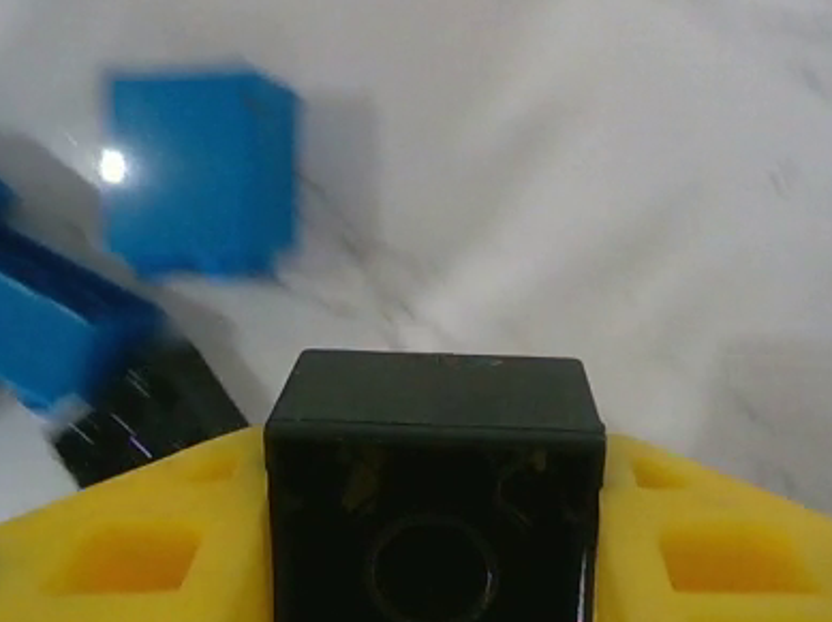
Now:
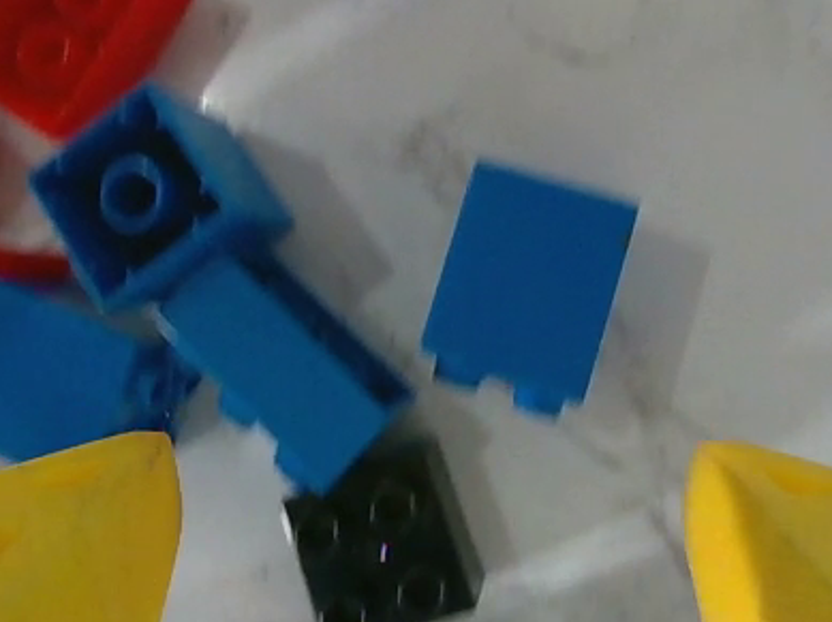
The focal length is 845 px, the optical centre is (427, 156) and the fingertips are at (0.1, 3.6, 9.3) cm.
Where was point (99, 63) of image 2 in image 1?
out of view
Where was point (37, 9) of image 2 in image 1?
out of view
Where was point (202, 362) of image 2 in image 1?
out of view
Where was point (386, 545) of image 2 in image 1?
[142, 444]
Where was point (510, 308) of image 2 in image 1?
[168, 192]
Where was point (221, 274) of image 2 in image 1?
out of view
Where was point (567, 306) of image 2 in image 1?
[214, 174]
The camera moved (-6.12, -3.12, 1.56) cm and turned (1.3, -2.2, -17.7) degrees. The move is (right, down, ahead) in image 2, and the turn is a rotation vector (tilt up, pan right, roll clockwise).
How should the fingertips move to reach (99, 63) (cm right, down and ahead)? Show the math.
Match in image 1: out of view, so can't triangulate
Depth by eye: about 18.6 cm
Right of the camera = (x - centre x) * depth / focal length = (99 - 427) * 18.6 / 845 = -7.2 cm
Down from the camera = (y - centre y) * depth / focal length = (63 - 156) * 18.6 / 845 = -2.0 cm
Offset = (right, down, depth) - fingertips = (-7.2, -2.0, 18.6) - (0.1, 3.6, 9.3) = (-7.3, -5.6, 9.3) cm
Is that point where the fingertips would close? no
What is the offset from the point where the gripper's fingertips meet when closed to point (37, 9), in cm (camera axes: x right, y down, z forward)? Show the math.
Match in image 1: out of view, so can't triangulate
Depth by eye: about 19.5 cm
Right of the camera = (x - centre x) * depth / focal length = (37 - 427) * 19.5 / 845 = -9.0 cm
Down from the camera = (y - centre y) * depth / focal length = (9 - 156) * 19.5 / 845 = -3.4 cm
Offset = (right, down, depth) - fingertips = (-9.0, -3.4, 19.5) - (0.1, 3.6, 9.3) = (-9.1, -7.0, 10.2) cm
Is that point where the fingertips would close? no
